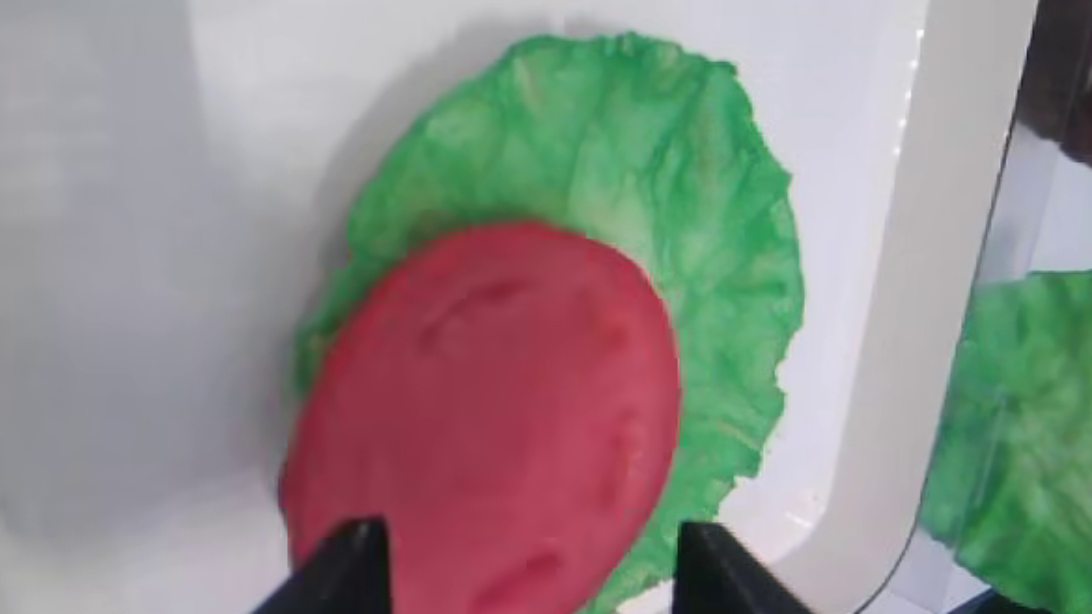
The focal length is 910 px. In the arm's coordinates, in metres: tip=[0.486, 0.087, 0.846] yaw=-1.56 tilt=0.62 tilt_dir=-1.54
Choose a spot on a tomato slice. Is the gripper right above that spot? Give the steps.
Tomato slice: at (490, 443)
Spot straight below the gripper: (432, 478)
Error right in the image ~ 0.009 m
Error up in the image ~ 0.004 m
Image right, in the arm's axes = (cos(yaw), sin(yaw)) = (cos(-1.56), sin(-1.56)) = (0.011, -1.000)
Image up, in the arm's axes = (-sin(yaw), cos(yaw)) = (1.000, 0.011)
Move = error right * image right + error up * image up = 0.009 * (0.011, -1.000) + 0.004 * (1.000, 0.011) = (0.004, -0.009) m
Target = tip + move = (0.486, 0.087) + (0.004, -0.009) = (0.490, 0.078) m
Length of the move = sqrt(0.004**2 + (-0.009)**2) = 0.010 m
Lined up (within 0.02 m)? 0.010 < 0.02, so yes
